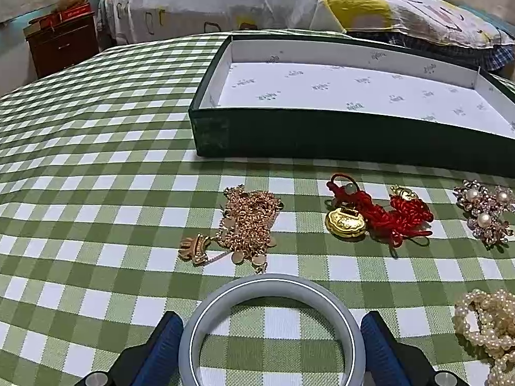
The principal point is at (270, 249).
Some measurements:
so where's the gold lock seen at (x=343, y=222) relative to the camera? x, y, z please, in mm, axes x right, y up, z forward.
[36, 7, 158]

